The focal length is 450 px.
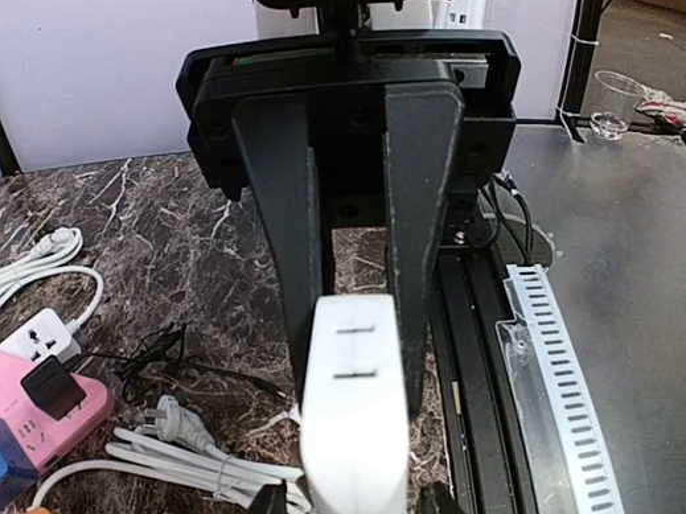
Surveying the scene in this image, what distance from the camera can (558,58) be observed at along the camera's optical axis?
0.611 metres

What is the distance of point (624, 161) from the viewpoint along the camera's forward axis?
59.1 cm

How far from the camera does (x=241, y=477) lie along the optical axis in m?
0.263

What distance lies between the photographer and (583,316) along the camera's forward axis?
0.387 meters

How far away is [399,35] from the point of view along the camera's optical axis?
0.384ft

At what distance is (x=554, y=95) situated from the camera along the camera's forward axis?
65.4 cm

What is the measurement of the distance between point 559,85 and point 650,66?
123.96 inches

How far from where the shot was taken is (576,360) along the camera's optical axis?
0.353 m

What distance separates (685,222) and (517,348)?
1.162 feet

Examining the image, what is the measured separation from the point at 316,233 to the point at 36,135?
851 mm

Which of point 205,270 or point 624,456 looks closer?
point 624,456

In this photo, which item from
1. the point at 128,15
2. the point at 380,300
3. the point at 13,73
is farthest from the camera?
the point at 13,73

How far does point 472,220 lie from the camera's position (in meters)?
0.483

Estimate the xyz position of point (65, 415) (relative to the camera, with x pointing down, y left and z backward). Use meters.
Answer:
(0.123, 0.217, -0.294)

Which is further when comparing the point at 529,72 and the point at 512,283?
the point at 529,72

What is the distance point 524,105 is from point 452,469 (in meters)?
0.589

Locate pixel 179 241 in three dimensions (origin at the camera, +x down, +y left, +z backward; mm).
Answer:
(-18, 186, -493)
